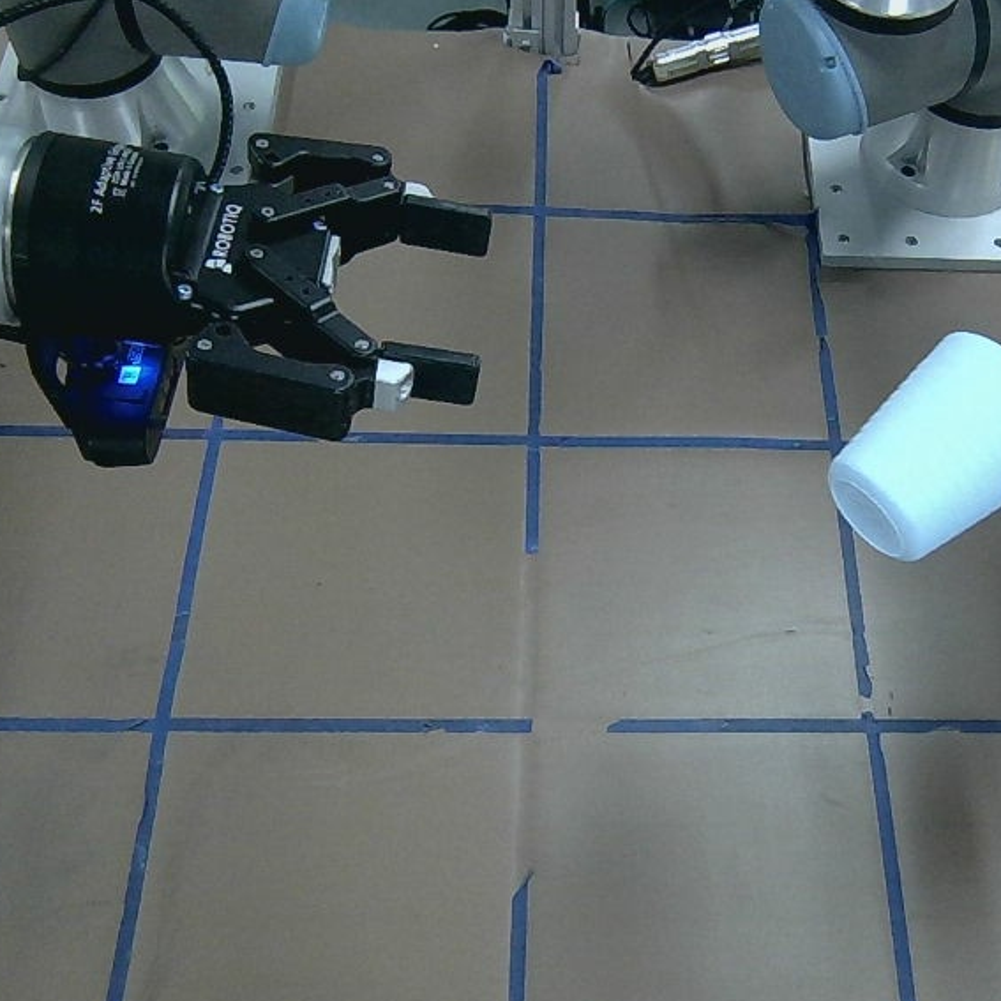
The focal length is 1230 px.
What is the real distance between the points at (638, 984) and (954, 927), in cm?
20.8
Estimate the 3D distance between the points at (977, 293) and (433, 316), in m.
0.47
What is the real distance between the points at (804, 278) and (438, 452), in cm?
35.5
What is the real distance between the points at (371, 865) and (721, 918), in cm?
22.9
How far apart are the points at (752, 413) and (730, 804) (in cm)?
32.4
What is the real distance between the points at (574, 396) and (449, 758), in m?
0.32
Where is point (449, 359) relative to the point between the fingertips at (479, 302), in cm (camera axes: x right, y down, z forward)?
-0.7, 2.9, -3.9
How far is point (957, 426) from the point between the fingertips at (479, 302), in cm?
20.8
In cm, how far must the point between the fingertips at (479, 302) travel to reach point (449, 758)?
41.7
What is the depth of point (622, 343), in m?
1.03
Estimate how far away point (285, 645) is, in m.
0.88
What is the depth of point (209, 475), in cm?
94.3
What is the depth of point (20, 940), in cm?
76.8
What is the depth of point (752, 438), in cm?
98.2
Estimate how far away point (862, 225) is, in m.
1.09
